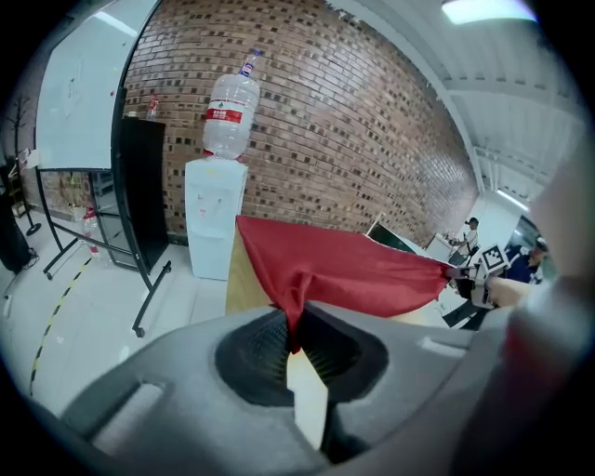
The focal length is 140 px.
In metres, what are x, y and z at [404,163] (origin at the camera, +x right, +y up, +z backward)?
(1.182, 0.800, -1.222)

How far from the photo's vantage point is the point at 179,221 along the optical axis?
1057 millimetres

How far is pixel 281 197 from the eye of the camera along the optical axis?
1170mm

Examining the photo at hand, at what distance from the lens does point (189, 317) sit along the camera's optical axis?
0.719 m

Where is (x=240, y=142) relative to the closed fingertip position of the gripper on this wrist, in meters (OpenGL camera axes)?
(-0.316, 0.563, -0.547)

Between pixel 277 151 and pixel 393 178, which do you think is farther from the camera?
pixel 393 178

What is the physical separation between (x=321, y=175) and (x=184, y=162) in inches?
43.09

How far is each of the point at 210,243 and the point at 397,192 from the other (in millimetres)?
1917

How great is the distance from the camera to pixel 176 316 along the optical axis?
26.82 inches

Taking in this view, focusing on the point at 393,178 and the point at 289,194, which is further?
the point at 393,178

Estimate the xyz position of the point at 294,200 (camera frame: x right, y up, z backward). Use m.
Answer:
(-0.023, 0.313, -1.211)

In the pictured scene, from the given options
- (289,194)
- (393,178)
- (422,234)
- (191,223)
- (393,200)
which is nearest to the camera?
(191,223)

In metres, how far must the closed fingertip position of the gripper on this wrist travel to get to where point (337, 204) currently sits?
1.334

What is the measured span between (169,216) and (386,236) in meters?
2.186

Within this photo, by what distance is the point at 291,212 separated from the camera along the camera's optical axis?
1.272 metres

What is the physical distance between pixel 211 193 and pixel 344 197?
1.125 meters

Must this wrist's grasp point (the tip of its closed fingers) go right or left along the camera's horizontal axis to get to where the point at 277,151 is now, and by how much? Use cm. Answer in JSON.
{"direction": "left", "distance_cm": 15.2}

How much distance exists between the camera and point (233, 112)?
511mm

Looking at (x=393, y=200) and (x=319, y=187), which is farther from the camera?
(x=393, y=200)

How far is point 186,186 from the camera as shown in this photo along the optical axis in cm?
60.3

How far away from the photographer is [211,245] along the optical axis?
830 millimetres

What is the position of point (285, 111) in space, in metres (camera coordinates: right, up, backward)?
(-0.077, 0.880, -0.799)

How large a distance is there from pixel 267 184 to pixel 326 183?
514 mm

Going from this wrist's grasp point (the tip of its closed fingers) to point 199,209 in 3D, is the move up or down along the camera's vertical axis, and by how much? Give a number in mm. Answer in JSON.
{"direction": "up", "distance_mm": 200}

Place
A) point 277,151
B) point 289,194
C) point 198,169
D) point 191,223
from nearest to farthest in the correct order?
1. point 198,169
2. point 191,223
3. point 277,151
4. point 289,194

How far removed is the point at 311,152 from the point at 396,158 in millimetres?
939

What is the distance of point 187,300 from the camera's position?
0.800 m
